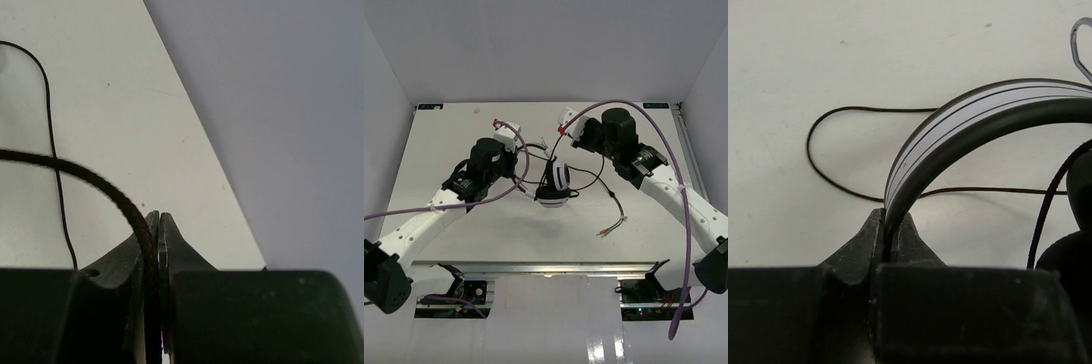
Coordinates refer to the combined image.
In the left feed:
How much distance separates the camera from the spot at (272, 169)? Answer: 564 millimeters
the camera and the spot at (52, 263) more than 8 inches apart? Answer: yes
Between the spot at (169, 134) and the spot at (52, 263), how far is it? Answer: 299 millimeters
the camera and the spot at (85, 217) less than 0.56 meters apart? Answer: yes
